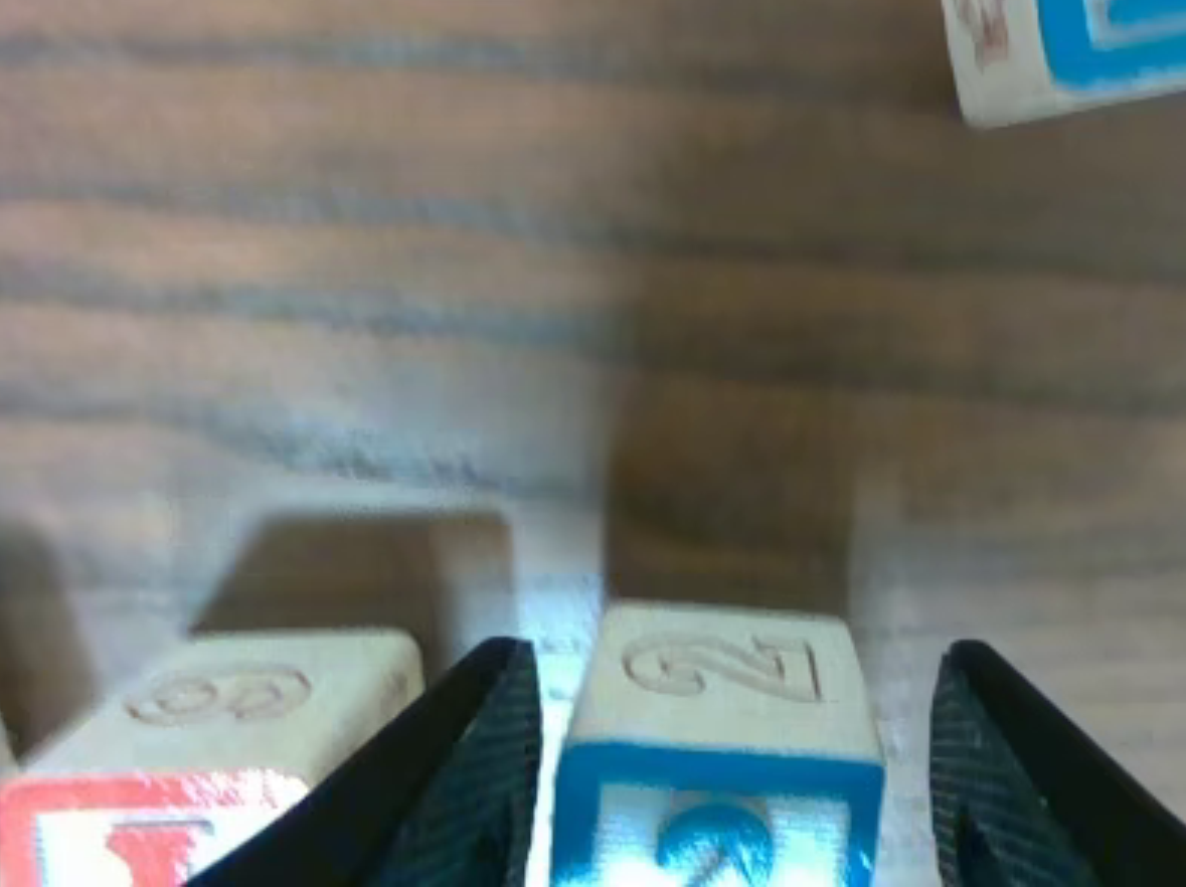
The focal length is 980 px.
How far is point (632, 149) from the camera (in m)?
0.11
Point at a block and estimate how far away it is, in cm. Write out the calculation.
Location: (722, 767)
Edge pixels: (565, 745), (876, 745)
Apparent span = 876 − 565 = 311 px
Physical span ≈ 2.8 cm
Distance = focal length × physical span / apparent span = 980 × 2.8 / 311 = 8.8 cm
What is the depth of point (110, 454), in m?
0.11
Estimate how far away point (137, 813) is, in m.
0.09
